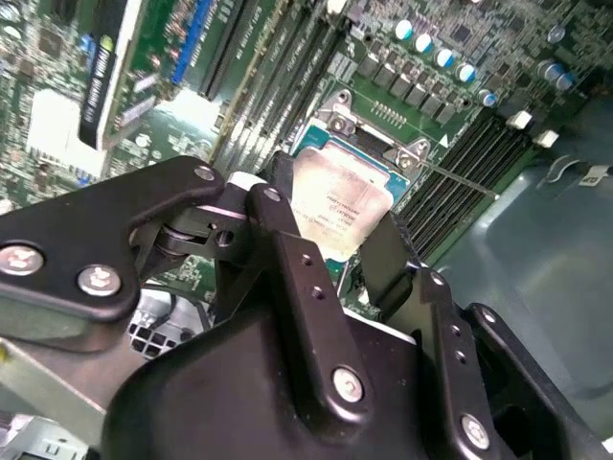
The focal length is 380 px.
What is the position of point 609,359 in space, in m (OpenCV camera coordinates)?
(0.118, 0.051, 0.145)

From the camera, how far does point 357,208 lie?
0.154 metres

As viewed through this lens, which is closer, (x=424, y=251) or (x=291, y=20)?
(x=291, y=20)

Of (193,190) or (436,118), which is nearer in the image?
(193,190)

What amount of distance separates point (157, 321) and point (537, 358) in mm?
285

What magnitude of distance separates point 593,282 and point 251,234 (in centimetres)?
15.5

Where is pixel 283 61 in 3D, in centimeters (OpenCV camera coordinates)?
(-1.2, -8.9, 20.5)

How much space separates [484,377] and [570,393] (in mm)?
77

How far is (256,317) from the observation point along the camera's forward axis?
0.251ft

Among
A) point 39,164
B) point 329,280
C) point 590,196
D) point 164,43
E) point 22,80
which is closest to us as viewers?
point 329,280

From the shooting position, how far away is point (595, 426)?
0.134 m

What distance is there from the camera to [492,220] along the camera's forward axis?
0.245 meters

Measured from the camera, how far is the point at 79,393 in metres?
0.058

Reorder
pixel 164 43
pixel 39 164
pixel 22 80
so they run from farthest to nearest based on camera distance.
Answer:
pixel 39 164 → pixel 22 80 → pixel 164 43

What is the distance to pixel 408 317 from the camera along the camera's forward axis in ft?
0.366

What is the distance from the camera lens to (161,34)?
0.158m

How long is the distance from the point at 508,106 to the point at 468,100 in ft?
0.075

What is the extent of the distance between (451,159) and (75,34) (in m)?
0.224

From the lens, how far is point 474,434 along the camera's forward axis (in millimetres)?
68

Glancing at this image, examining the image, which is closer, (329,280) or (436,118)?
(329,280)

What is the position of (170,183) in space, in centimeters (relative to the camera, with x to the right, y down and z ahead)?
(-3.4, -1.1, 9.6)

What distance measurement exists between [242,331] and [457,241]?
0.222 m

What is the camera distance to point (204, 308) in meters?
0.296
